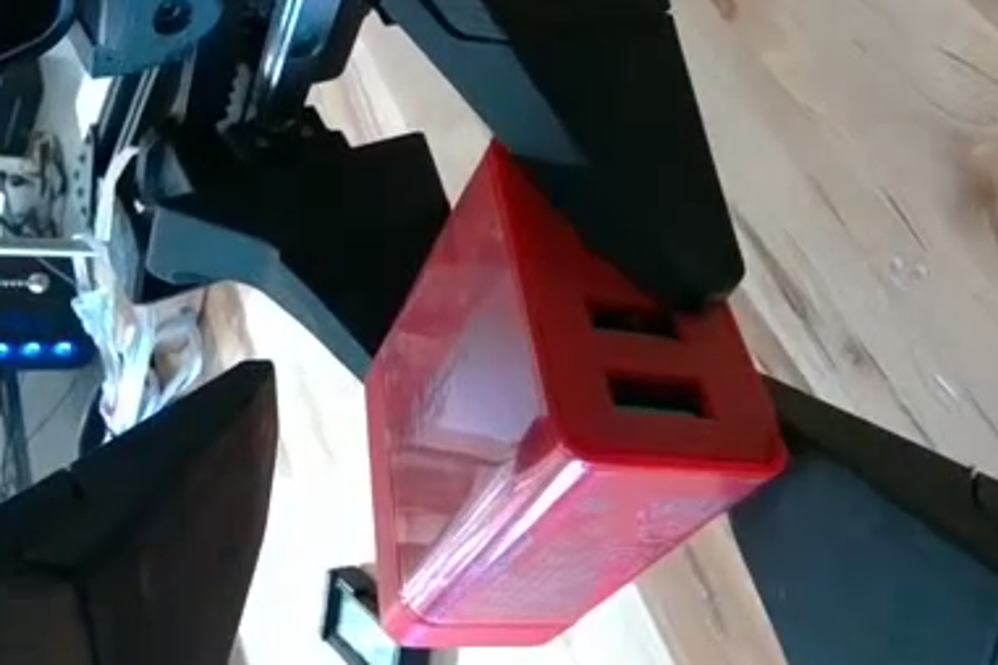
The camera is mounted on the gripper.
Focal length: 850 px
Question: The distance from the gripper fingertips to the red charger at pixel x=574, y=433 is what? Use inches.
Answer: Something like 1.3 in.

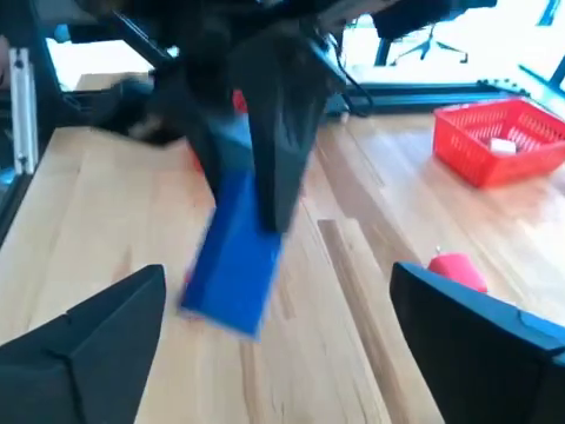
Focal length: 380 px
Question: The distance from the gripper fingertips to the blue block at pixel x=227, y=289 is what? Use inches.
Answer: Something like 1.7 in.

